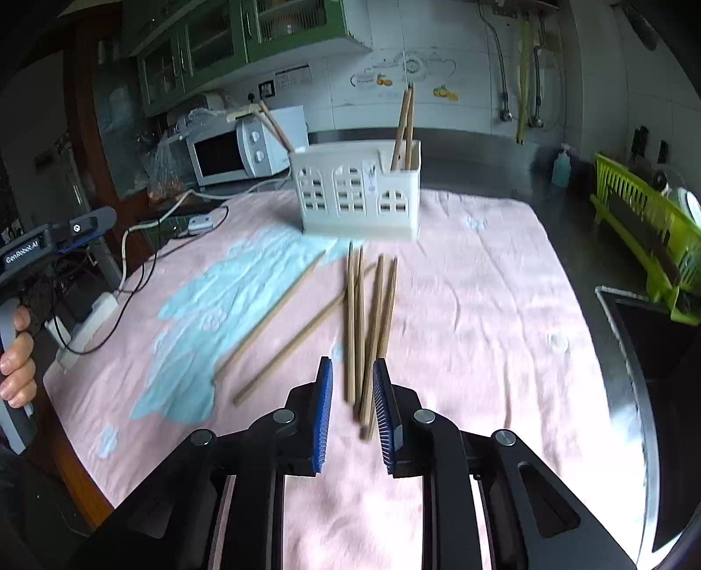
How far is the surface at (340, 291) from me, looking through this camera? 32.2 centimetres.
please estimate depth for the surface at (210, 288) 36.0 centimetres.
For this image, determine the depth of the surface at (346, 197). 37.6 centimetres.
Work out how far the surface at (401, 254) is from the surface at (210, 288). 28.2 centimetres.
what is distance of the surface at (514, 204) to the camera 48.0 centimetres.
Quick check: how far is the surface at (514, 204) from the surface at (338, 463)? 57.8 centimetres.
